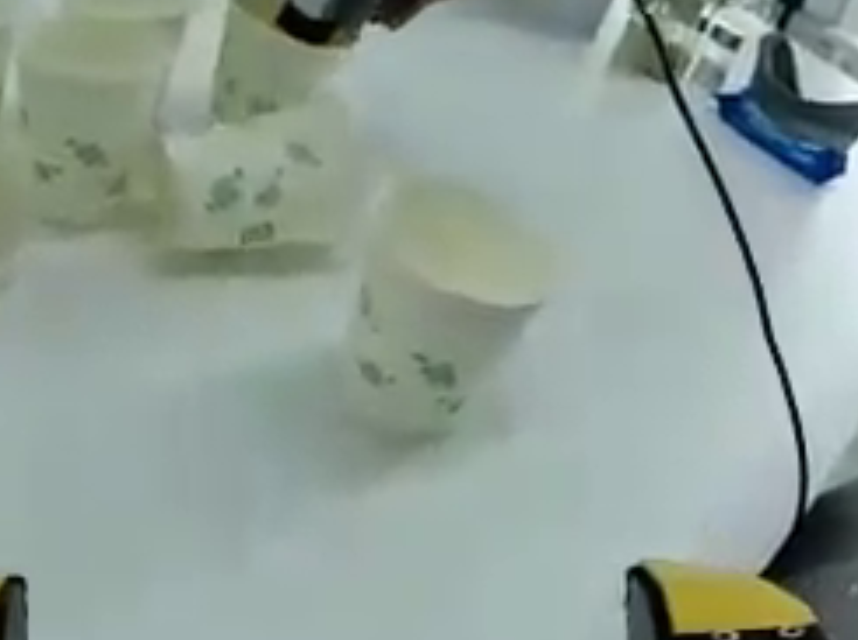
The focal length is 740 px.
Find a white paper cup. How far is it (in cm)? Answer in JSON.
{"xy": [89, 78], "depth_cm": 28.4}
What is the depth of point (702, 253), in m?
0.480
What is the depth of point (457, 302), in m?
0.244
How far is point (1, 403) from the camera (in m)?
0.245
